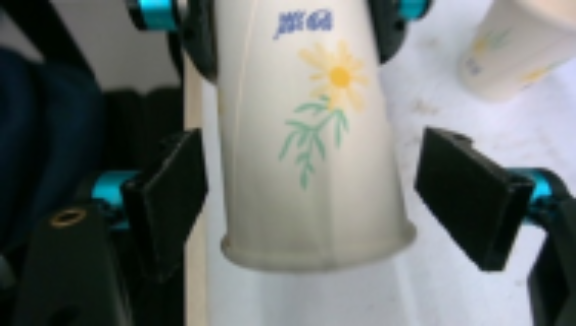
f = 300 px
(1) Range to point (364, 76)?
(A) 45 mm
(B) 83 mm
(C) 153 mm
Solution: (B) 83 mm
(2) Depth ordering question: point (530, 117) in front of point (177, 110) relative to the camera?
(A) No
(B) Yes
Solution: (B) Yes
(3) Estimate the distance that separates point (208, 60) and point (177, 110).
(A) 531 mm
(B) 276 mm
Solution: (B) 276 mm
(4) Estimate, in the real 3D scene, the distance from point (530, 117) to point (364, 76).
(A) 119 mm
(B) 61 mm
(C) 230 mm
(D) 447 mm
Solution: (C) 230 mm
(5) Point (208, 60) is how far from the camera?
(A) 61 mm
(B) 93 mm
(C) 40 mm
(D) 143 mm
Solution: (B) 93 mm
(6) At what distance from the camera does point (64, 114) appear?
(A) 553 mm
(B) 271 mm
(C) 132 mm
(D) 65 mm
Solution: (B) 271 mm
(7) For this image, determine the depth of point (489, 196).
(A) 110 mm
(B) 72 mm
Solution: (B) 72 mm
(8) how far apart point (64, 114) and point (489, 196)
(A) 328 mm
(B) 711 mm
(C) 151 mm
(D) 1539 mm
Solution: (A) 328 mm
